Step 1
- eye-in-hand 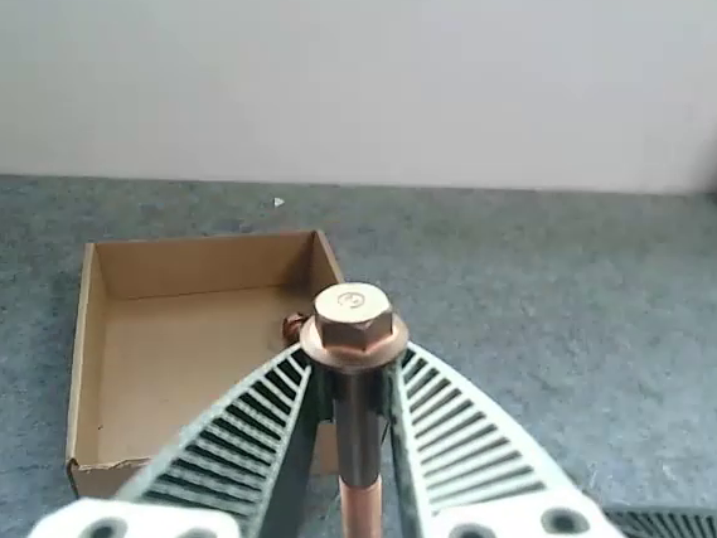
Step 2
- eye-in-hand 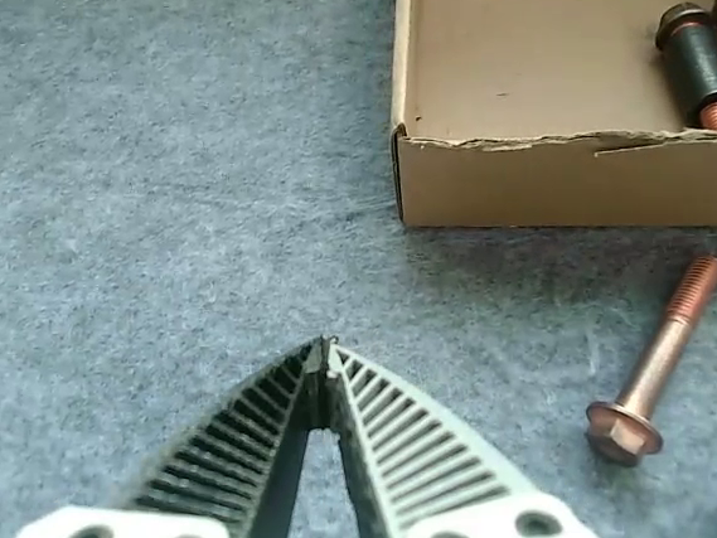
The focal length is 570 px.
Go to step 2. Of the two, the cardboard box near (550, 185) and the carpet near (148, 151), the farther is the carpet.
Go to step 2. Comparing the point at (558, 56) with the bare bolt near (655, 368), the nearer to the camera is the bare bolt near (655, 368).
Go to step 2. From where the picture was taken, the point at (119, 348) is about 0.197 m away.
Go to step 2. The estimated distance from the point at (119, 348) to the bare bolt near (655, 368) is 0.170 m.
